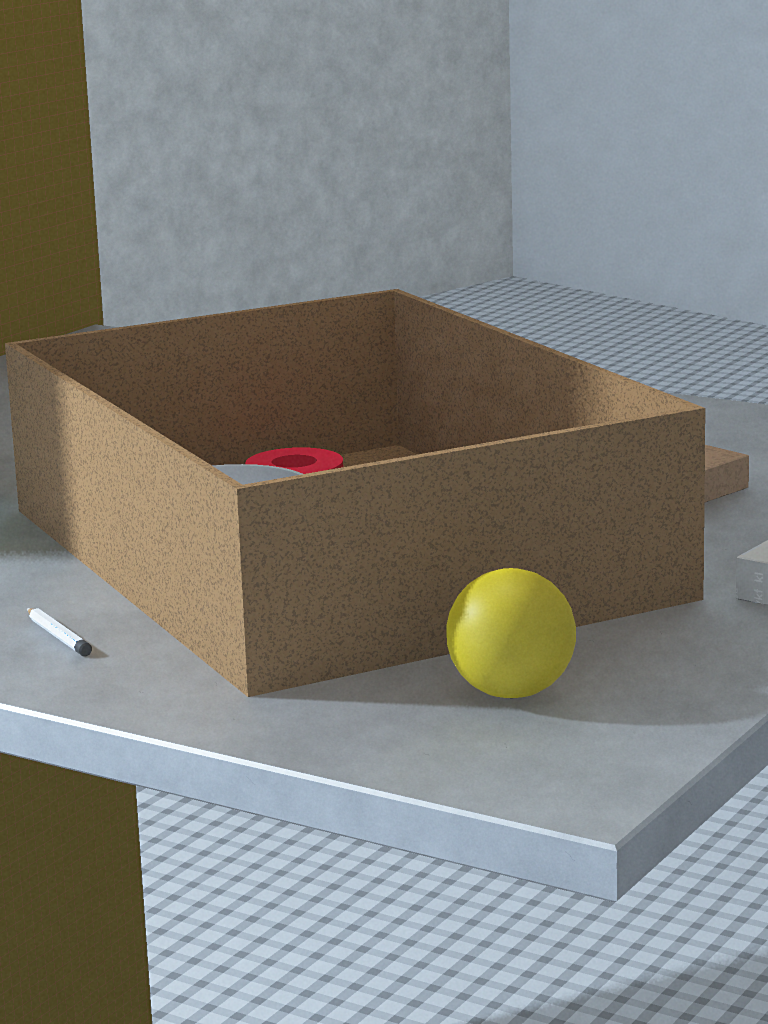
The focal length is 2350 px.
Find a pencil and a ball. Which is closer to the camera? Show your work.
Pencil: pixel (60, 632), depth ~ 138.5 cm
Ball: pixel (511, 633), depth ~ 124.3 cm
Comparison: 124.3 < 138.5
Closer to the camera: ball
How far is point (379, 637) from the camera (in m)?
1.325
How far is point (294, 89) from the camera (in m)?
5.714
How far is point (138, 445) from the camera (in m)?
1.391
